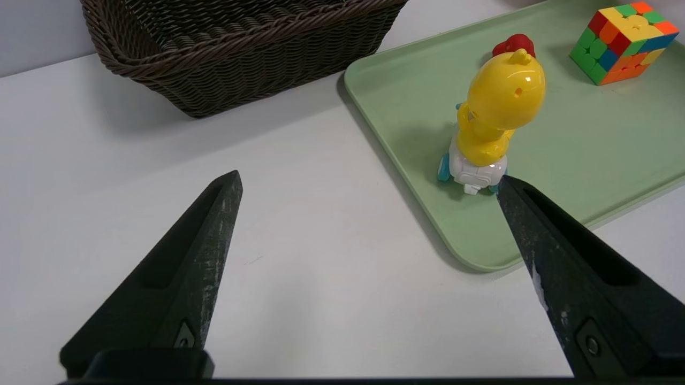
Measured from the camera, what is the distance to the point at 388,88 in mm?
379

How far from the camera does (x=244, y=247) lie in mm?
291

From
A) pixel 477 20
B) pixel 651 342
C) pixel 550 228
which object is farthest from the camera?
pixel 477 20

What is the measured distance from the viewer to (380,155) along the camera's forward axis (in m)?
0.34

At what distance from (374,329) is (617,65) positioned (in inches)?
14.34

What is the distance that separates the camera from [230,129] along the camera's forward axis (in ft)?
1.17

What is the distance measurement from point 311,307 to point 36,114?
1.218 feet

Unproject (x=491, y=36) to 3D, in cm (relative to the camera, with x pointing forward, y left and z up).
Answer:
(42.1, -18.3, 19.6)

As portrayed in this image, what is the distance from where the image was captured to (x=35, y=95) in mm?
386

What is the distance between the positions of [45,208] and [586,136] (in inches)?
20.53

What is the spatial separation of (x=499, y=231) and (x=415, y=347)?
0.397ft

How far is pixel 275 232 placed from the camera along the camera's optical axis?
29.7 cm

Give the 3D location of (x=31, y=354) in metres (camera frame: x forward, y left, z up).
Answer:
(0.251, 0.228, -0.117)

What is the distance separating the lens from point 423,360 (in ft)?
0.81

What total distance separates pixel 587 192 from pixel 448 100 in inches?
6.24

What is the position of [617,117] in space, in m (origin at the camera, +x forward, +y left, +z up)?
(0.354, -0.285, 0.081)

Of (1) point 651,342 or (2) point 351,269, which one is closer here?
(1) point 651,342

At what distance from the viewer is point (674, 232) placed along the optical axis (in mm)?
292

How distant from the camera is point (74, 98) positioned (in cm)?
38.3

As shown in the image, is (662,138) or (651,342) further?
(662,138)

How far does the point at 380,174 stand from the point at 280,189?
95mm

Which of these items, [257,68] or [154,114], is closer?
[257,68]

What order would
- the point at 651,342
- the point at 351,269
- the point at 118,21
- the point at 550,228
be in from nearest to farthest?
the point at 651,342 < the point at 550,228 < the point at 351,269 < the point at 118,21
